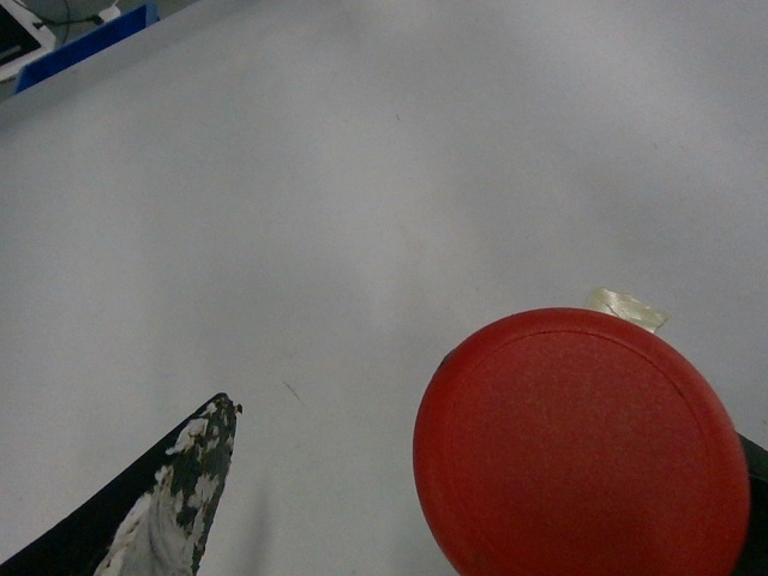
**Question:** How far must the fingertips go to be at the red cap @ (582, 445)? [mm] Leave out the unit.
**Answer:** 40

